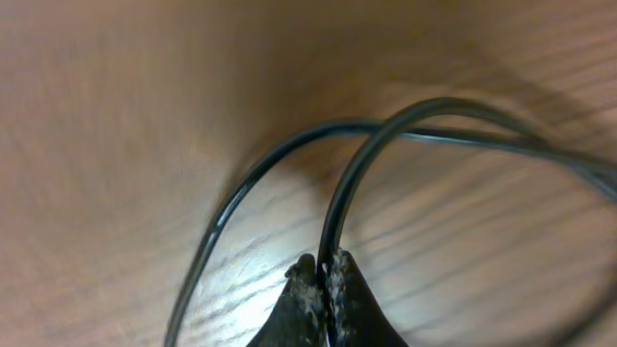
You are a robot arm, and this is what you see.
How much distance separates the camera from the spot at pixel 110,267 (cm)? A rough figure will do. approximately 13 centimeters
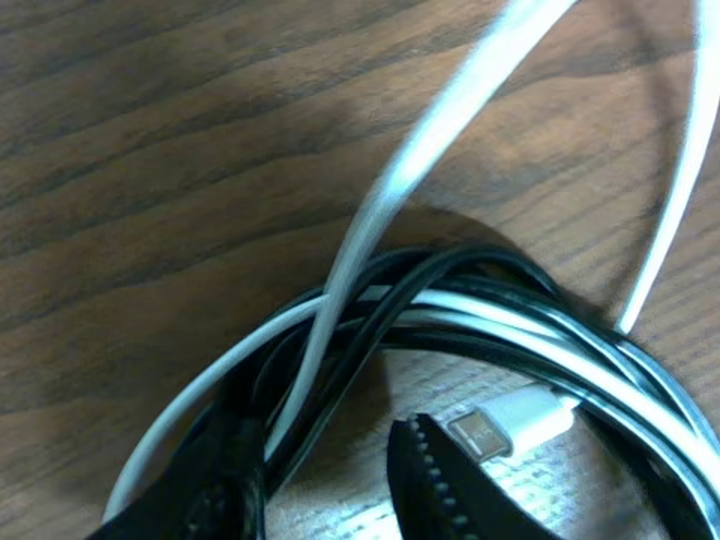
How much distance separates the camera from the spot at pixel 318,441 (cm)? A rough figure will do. approximately 11 centimeters
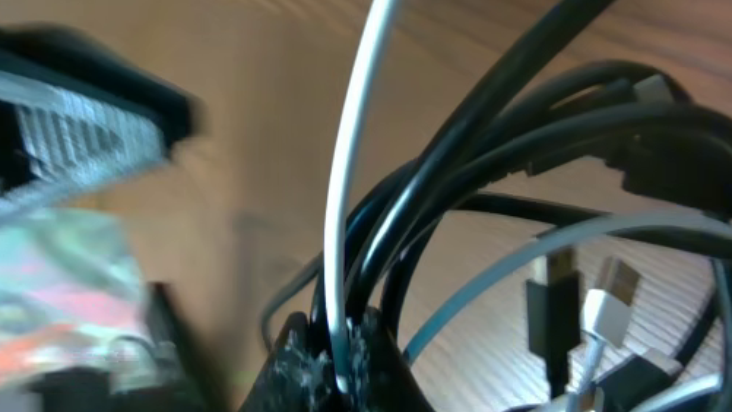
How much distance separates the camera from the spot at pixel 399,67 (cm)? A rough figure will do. approximately 33 centimeters
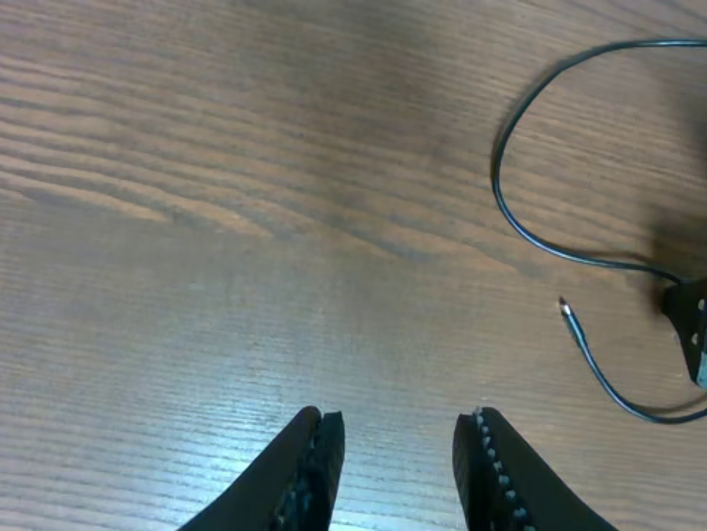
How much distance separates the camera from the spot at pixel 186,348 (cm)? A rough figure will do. approximately 29 centimeters
